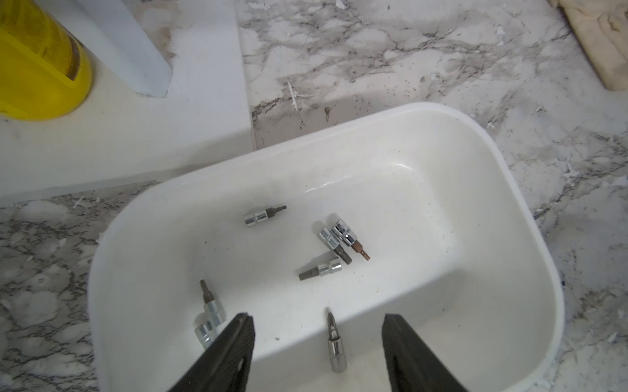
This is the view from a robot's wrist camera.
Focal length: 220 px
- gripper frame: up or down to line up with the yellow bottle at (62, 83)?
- up
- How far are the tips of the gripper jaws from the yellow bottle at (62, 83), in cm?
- roughly 22.3 centimetres
